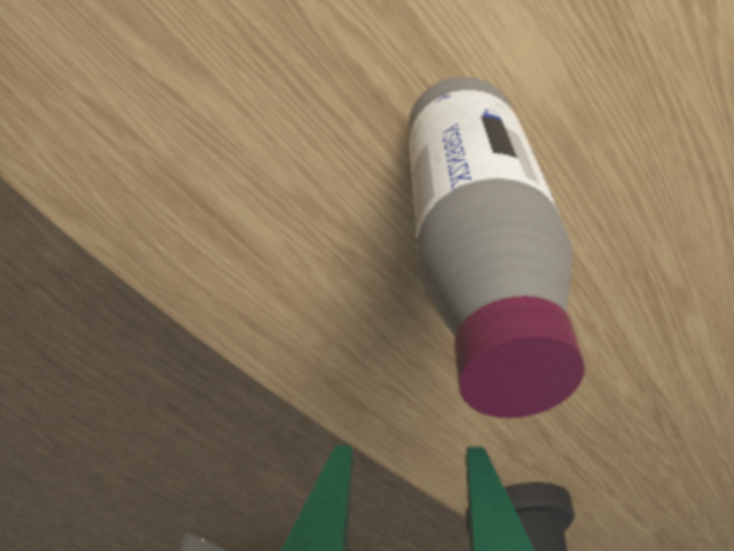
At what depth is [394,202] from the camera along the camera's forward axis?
0.256 m

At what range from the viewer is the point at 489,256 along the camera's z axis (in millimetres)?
139

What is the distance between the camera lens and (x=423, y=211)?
6.59 inches

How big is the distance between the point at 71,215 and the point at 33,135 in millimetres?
46

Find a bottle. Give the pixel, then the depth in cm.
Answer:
(493, 251), 14.0 cm

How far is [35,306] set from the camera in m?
1.250

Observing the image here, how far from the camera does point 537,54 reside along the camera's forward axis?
0.684 ft

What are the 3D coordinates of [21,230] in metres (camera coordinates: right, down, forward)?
(-0.748, -0.097, 1.104)

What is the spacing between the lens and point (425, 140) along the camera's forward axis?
0.631 feet

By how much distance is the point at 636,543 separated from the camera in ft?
1.687

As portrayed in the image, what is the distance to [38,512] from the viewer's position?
2.040 m

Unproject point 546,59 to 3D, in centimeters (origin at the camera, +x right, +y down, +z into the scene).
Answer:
(7.0, -8.5, 21.0)
